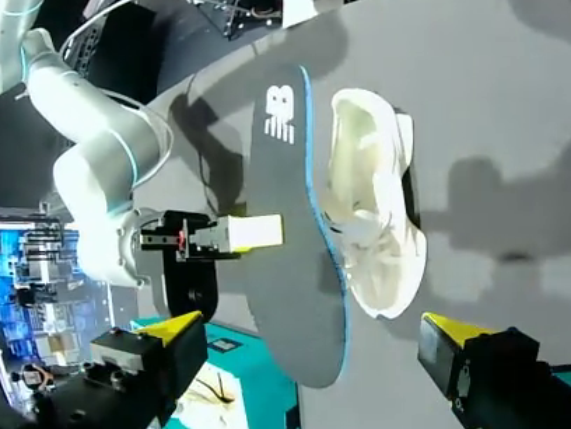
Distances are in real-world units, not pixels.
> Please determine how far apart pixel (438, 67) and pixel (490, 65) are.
~3 in
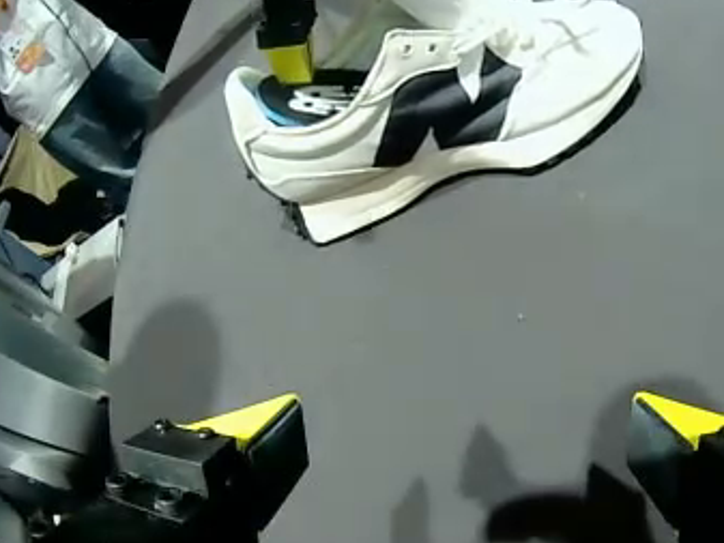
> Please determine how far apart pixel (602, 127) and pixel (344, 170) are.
~7 in
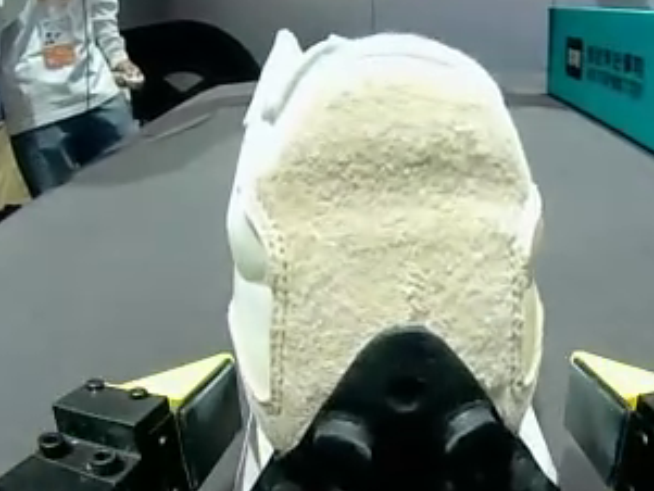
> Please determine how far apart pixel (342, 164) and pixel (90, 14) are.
~56 in
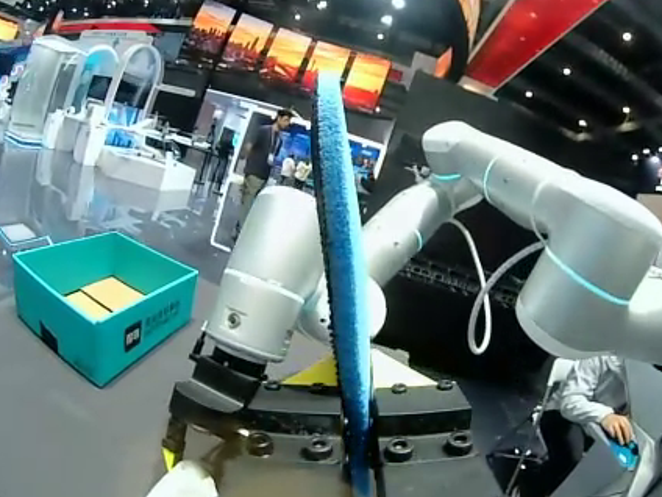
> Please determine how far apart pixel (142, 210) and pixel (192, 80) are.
~154 in
